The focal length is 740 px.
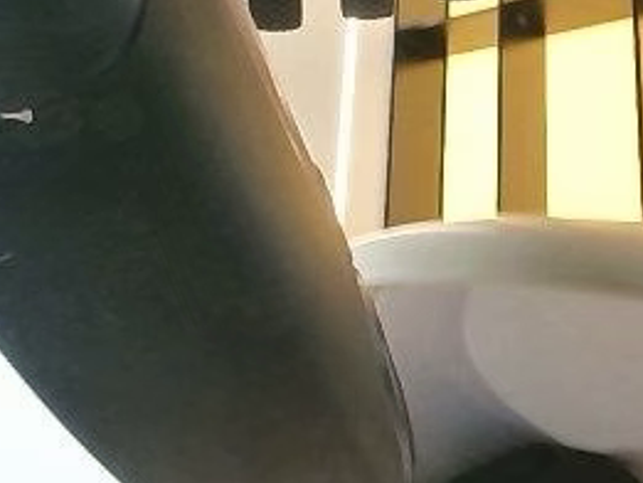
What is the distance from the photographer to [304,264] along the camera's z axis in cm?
7.2

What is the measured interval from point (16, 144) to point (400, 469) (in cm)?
6.3

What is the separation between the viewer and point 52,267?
6.2 centimetres

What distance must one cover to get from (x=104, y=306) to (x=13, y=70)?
2.3 cm

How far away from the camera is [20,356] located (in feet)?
0.229

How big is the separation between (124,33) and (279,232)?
24 mm

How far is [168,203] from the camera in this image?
0.060 metres

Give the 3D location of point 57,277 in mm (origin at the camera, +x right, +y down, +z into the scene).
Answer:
(-22, 3, 63)

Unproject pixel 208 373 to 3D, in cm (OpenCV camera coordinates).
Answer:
(-1.1, 1.2, 7.3)

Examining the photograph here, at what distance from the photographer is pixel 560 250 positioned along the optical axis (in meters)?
0.145

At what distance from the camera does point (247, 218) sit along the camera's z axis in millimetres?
64

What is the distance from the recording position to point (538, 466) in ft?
0.748

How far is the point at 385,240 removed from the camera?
0.165 meters

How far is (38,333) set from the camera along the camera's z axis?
0.221ft

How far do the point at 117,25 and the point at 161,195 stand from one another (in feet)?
0.047

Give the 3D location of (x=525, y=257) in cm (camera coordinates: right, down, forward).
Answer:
(4.0, 0.3, 14.7)
